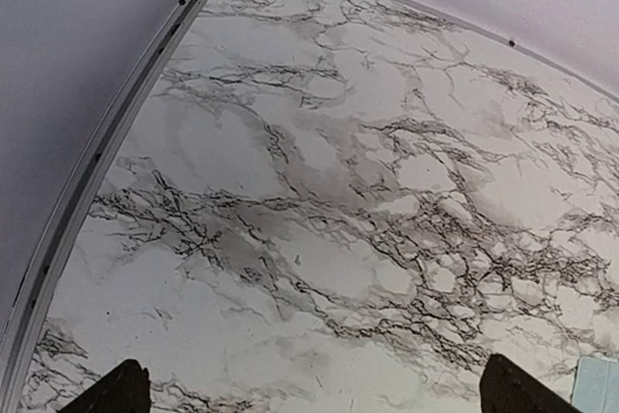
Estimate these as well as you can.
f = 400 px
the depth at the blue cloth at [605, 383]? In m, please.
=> ~0.282 m
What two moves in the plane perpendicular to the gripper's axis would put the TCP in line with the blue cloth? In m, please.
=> right: 0.293 m, down: 0.214 m
